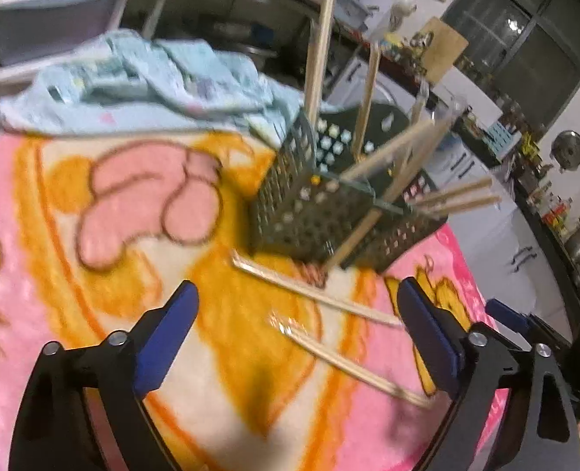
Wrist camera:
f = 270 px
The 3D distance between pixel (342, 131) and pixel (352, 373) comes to 223 mm.
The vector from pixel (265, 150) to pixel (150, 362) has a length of 327 mm.
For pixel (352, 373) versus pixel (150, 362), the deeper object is pixel (352, 373).
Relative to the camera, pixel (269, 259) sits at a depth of 250 mm.
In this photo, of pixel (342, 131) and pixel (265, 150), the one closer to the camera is pixel (342, 131).
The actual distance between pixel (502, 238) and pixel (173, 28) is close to 1734 mm.
